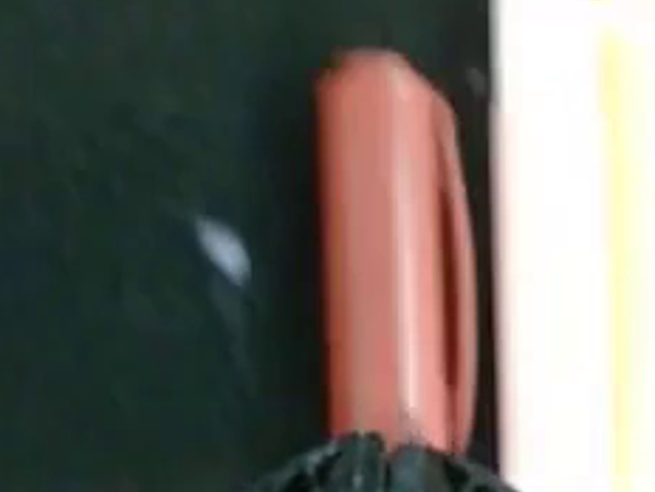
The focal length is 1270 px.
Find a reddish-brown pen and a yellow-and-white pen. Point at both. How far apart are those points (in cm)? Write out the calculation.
Reddish-brown pen: pixel (393, 253), depth ≈ 13.5 cm
Yellow-and-white pen: pixel (650, 326), depth ≈ 14.9 cm
Difference in the image plane ≈ 3.0 cm
Depth difference = 14.9 - 13.5 = 1.4 cm
Straight-line distance = sqrt(difference in the image plane^2 + depth difference^2) = sqrt(3.0^2 + 1.4^2) = 3.3 cm
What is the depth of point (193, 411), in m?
0.139
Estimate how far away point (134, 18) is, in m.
0.137
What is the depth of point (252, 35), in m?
0.142
